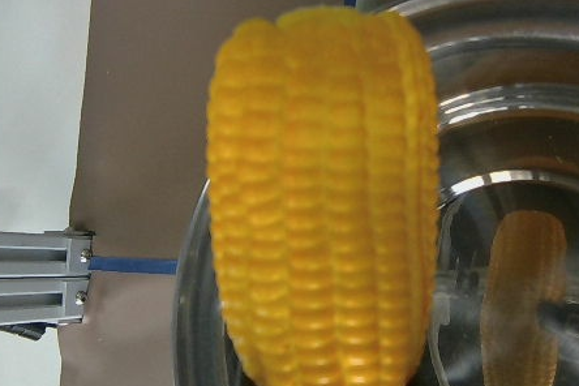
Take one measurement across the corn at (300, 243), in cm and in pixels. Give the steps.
Real span ~ 4.8 cm
Edges: (213, 243), (434, 243)
Span in the image = 434 - 213 = 221 px
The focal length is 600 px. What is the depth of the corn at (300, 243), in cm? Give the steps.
Depth = focal length * real span / span in the image = 600 * 4.8 / 221 = 13.0 cm
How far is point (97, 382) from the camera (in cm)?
43.4
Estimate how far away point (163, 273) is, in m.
0.417
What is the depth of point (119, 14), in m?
0.477
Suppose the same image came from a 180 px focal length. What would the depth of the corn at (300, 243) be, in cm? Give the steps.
Depth = focal length * real span / span in the image = 180 * 4.8 / 221 = 3.9 cm
